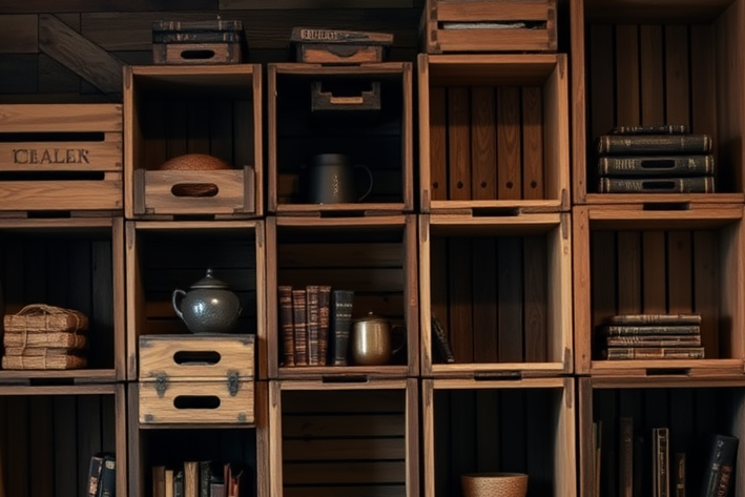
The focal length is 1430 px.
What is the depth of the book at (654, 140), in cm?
455.5
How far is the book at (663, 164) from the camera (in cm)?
455.9
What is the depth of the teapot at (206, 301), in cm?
455.5
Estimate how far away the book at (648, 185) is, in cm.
455.5
